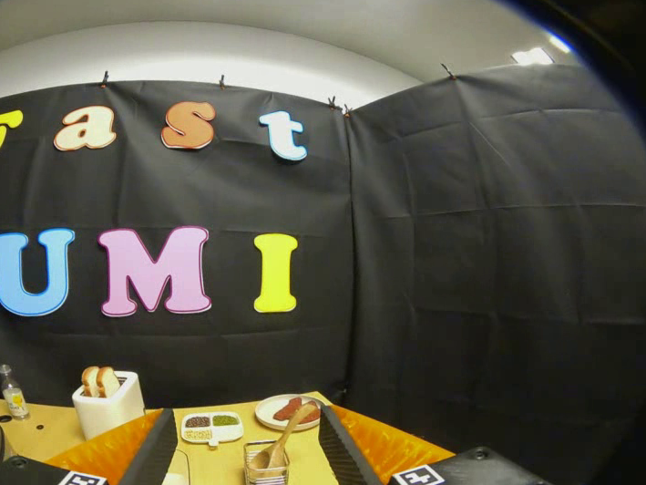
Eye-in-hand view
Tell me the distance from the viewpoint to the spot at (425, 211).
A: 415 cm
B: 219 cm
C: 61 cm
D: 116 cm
D: 116 cm
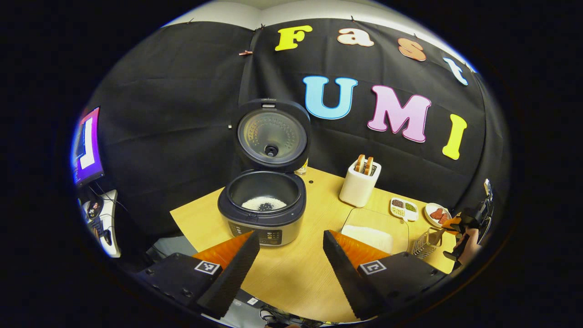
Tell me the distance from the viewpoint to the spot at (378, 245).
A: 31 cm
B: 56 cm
A: 31 cm
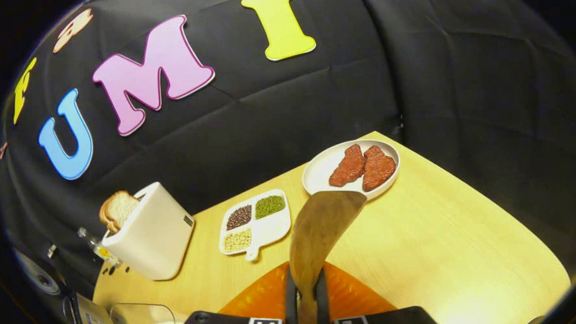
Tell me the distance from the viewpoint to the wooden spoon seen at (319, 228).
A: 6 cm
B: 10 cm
B: 10 cm
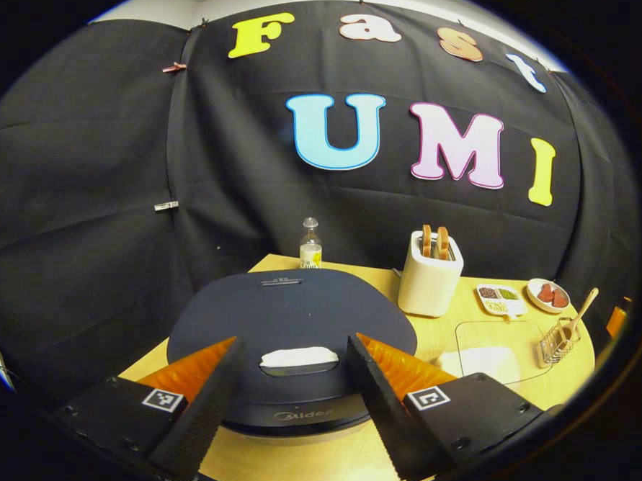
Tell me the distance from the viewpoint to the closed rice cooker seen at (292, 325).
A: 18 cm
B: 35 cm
A: 18 cm
